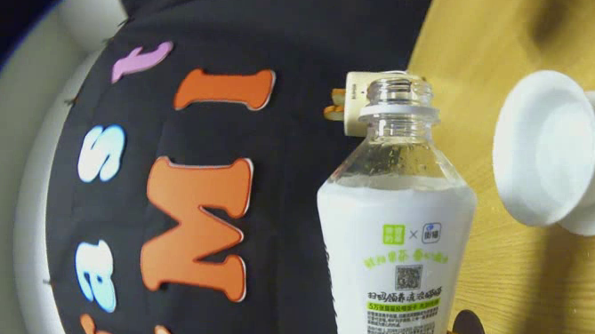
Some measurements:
Quick one: depth of the surface at (235, 175)? (in inches)

28.2

Give me the direct distance from the surface at (285, 61) to the surface at (213, 183). (in inches)

17.1

Which one is closer up, the surface at (365, 306) or the surface at (285, 61)?

surface at (365, 306)

How far is the surface at (390, 161) from the surface at (235, 175)? (in inches)

25.9

From where this photo was taken, how far away is the surface at (213, 183)? (in inches)

28.1

What's the range from the camera to the surface at (148, 219)? (in inches)

28.0

what depth is the surface at (302, 254) at
(in inches)

24.7

Camera-to-surface at (390, 161) range? (in inches)

3.4

